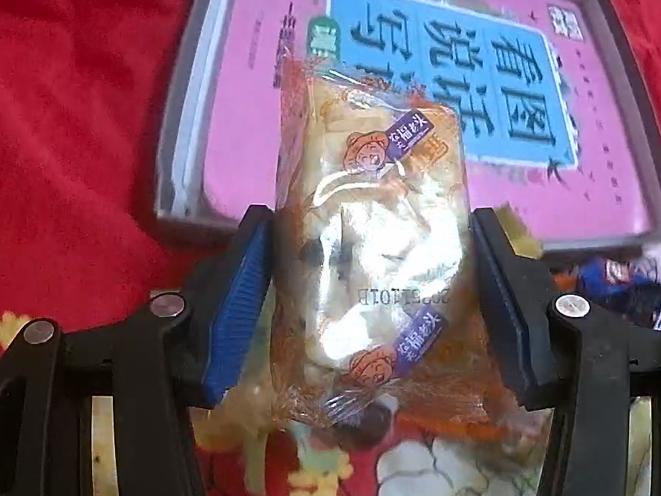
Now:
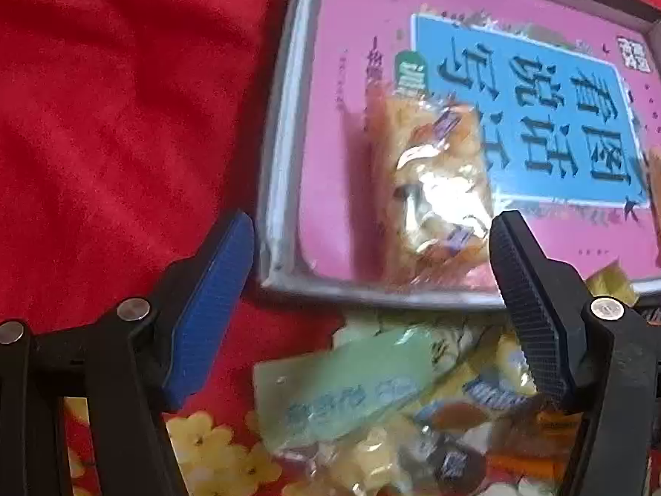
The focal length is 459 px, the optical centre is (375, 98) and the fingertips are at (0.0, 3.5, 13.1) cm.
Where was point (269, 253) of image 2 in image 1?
[172, 192]
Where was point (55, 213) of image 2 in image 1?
out of view
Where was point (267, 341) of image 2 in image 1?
[160, 271]
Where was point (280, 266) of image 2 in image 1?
[184, 206]
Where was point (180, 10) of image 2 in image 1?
out of view
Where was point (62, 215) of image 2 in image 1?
[0, 163]
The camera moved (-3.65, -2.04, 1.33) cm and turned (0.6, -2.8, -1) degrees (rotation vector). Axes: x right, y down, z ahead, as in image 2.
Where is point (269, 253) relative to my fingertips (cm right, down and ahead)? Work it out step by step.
In image 1: (172, 192)
Lens distortion: too large to triangulate
Depth by eye: about 16.4 cm
Right of the camera: about -4.0 cm
Down from the camera: about 5.9 cm
Offset = (right, down, depth) - fingertips = (-4.0, 5.9, 16.4) - (0.0, 3.5, 13.1) = (-4.0, 2.4, 3.3) cm
Is that point where the fingertips would close? no
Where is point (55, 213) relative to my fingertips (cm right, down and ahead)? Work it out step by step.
In image 1: out of view, so can't triangulate
Depth by eye: about 14.9 cm
Right of the camera: about -13.0 cm
Down from the camera: about 4.7 cm
Offset = (right, down, depth) - fingertips = (-13.0, 4.7, 14.9) - (0.0, 3.5, 13.1) = (-13.0, 1.2, 1.8) cm
Is that point where the fingertips would close? no
